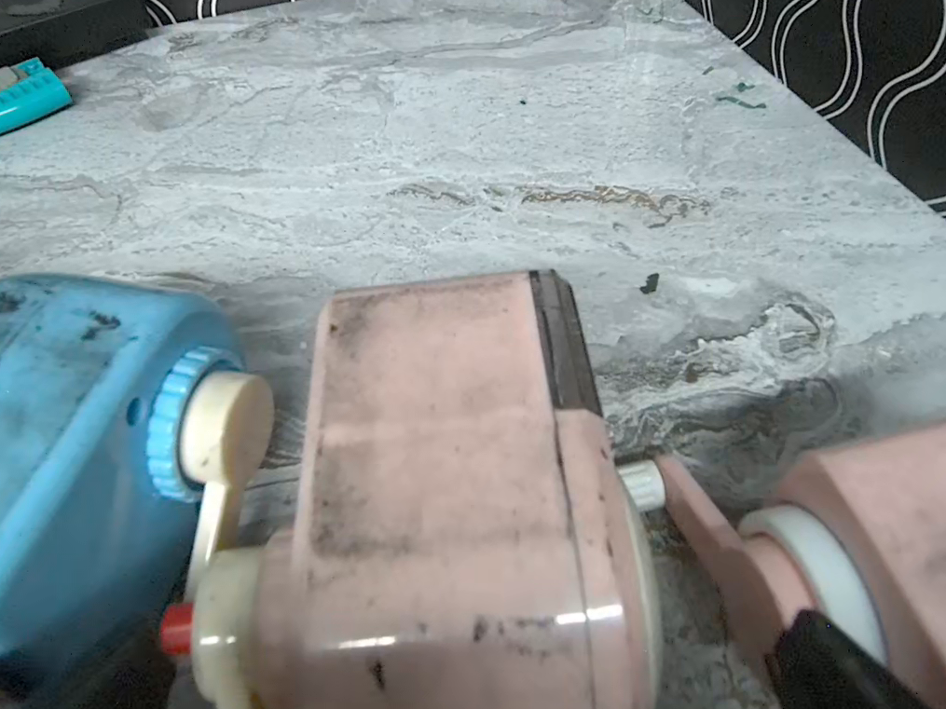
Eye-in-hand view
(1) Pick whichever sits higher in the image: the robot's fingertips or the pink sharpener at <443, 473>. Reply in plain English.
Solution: In the image, the pink sharpener at <443, 473> appears higher than the robot's fingertips.
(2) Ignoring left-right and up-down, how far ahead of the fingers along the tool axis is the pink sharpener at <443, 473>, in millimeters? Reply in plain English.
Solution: The approach depth from the fingertips to the pink sharpener at <443, 473> is about 22 mm.
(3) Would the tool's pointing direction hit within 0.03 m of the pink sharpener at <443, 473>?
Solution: Yes.
